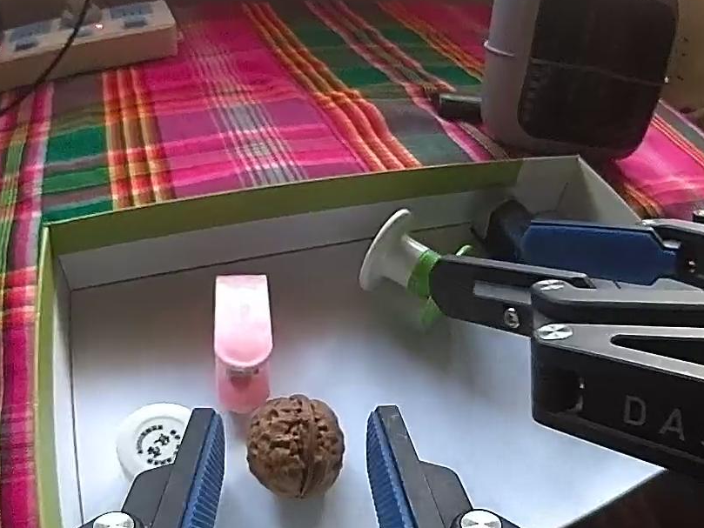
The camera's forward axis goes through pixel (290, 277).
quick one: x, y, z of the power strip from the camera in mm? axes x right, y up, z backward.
-115, 180, -341
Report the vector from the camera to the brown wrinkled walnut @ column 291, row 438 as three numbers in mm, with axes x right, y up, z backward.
0, -41, -140
